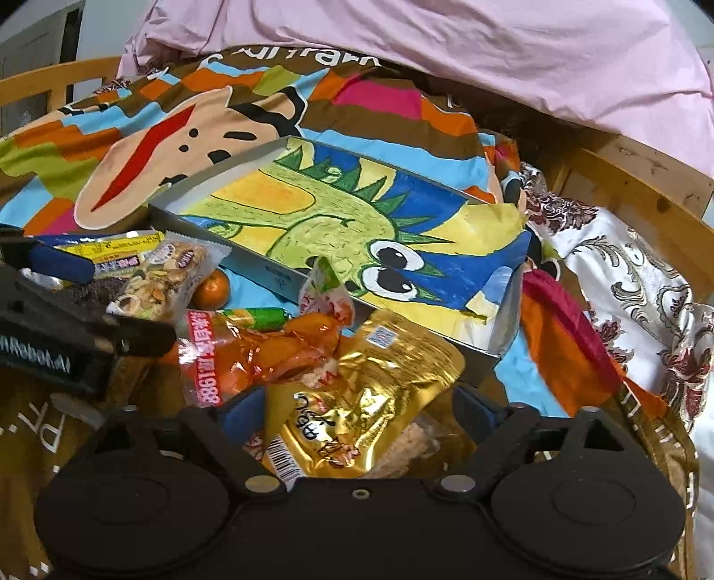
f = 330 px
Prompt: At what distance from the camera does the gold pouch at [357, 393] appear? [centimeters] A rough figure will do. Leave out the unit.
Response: 15

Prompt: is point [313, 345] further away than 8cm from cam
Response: Yes.

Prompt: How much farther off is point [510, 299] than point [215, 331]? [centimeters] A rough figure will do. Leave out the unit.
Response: 8

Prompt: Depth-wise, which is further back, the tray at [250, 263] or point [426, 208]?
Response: point [426, 208]

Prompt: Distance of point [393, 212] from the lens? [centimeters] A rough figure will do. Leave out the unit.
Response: 38

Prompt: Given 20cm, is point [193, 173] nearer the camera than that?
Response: No.

